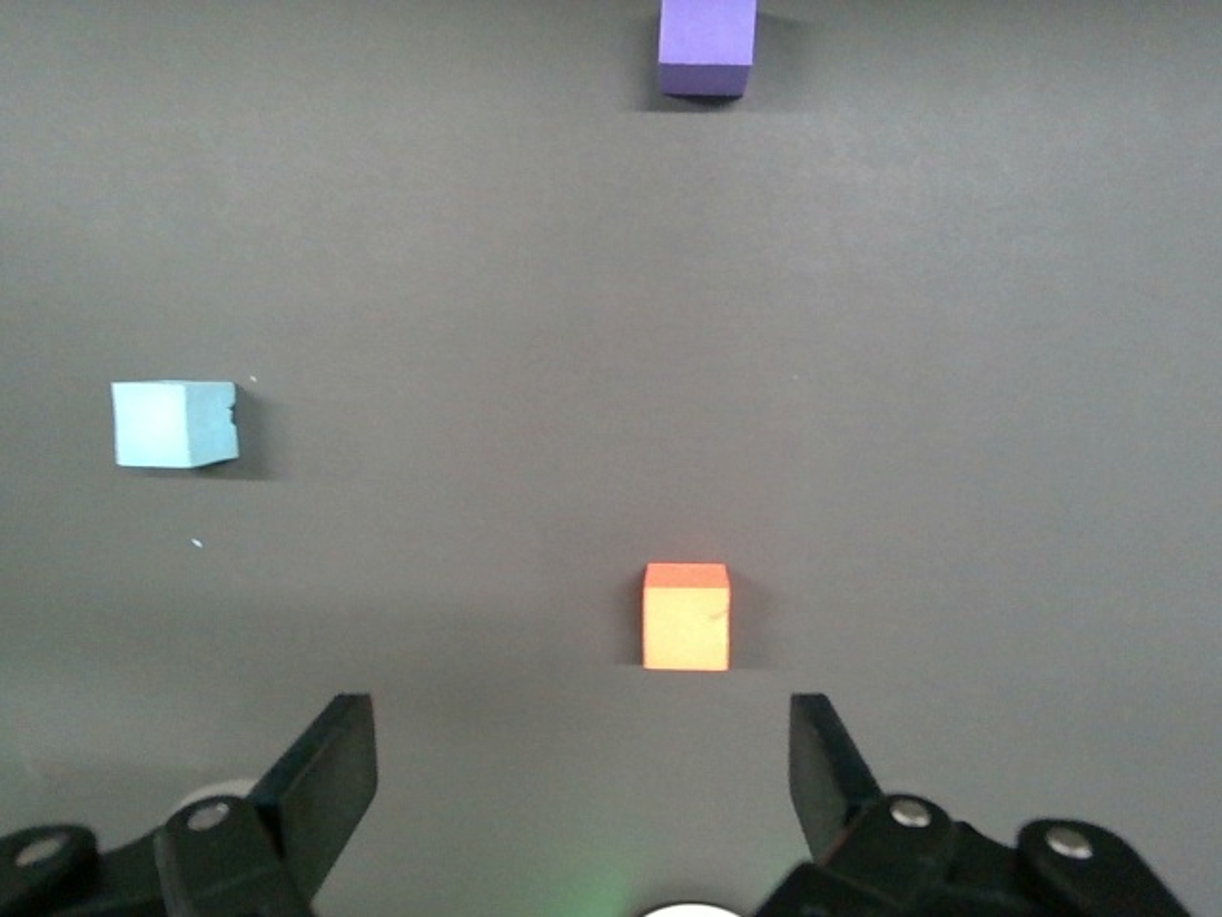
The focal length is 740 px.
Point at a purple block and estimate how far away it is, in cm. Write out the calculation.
Location: (707, 37)
Endpoints: (659, 48), (753, 48)
Size in pixels = 753 - 659 = 94 px
Real size ≈ 6.1 cm
Depth = focal length × real size / size in pixels = 740 × 6.1 / 94 = 48.0 cm
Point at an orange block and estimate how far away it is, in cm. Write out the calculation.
Location: (684, 593)
Endpoints: (687, 564), (687, 669)
Size in pixels = 669 - 564 = 105 px
Real size ≈ 7.9 cm
Depth = focal length × real size / size in pixels = 740 × 7.9 / 105 = 55.7 cm
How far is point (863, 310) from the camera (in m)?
0.550
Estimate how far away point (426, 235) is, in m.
0.570
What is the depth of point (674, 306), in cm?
56.1
